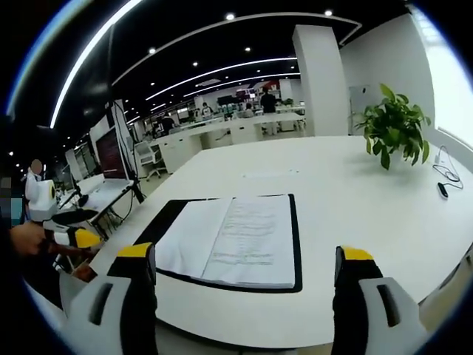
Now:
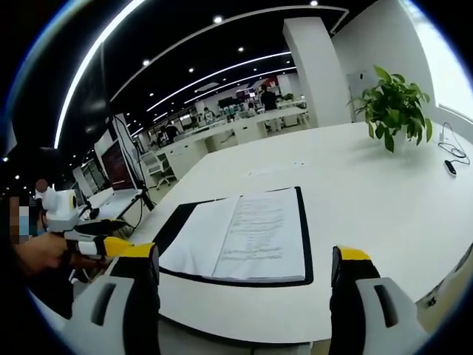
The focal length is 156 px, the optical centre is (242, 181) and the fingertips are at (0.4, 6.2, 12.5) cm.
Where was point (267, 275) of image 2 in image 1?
[257, 281]
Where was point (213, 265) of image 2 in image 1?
[203, 267]
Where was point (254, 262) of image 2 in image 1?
[245, 267]
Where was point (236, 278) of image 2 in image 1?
[226, 281]
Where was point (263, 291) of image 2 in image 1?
[252, 296]
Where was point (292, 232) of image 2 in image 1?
[283, 239]
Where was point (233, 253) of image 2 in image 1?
[223, 256]
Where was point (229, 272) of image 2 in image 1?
[219, 275]
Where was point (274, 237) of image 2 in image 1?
[265, 243]
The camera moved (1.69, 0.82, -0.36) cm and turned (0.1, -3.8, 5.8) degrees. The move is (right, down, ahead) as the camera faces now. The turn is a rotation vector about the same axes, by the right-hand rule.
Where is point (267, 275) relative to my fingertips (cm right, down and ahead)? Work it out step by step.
Match in image 1: (257, 281)
Lens distortion: large, but it has little effect on this depth
Corrected for the turn = (257, 281) rotated by (-0.1, 3.8, -5.8) degrees = (278, 280)
Disparity in x = 278 - 267 = 11 px
Pixels from centre = 278 - 242 = 36 px
Depth = (focal length * move right - pixels from centre * move ahead) / disparity = (156 * 1.69 - 36 * (-0.36)) / 11 = (263.64 - (-12.96)) / 11 = 276.6 / 11 = 25.1 cm
Right of the camera: about 4.6 cm
Down from the camera: about 17.7 cm
From the fingertips = (right, down, depth) - fingertips = (4.6, 17.7, 25.1) - (0.4, 6.2, 12.5) = (4.2, 11.5, 12.6) cm
Would closing now pinch that exact spot? no
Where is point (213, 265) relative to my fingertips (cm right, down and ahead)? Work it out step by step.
Match in image 1: (203, 267)
Lens distortion: too large to triangulate
Depth: about 30.2 cm
Right of the camera: about -6.3 cm
Down from the camera: about 18.6 cm
From the fingertips = (right, down, depth) - fingertips = (-6.3, 18.6, 30.2) - (0.4, 6.2, 12.5) = (-6.7, 12.4, 17.7) cm
Would closing now pinch that exact spot? no
